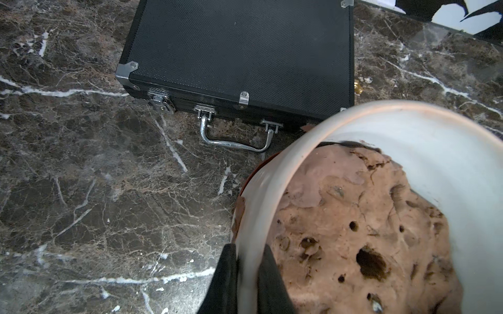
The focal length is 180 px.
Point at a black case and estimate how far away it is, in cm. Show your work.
Location: (208, 50)
Edge pixels: (119, 64), (353, 64)
Span in the image = 353 - 119 = 234 px
Real span ≈ 29.9 cm
Distance = focal length · real span / span in the image = 180 · 29.9 / 234 = 23.0 cm
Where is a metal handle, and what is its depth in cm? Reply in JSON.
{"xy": [222, 143], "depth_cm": 25.2}
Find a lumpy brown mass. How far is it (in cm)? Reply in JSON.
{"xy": [359, 238], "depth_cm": 11.7}
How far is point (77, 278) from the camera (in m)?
0.20
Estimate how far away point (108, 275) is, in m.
0.21
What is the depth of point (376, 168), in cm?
12.8
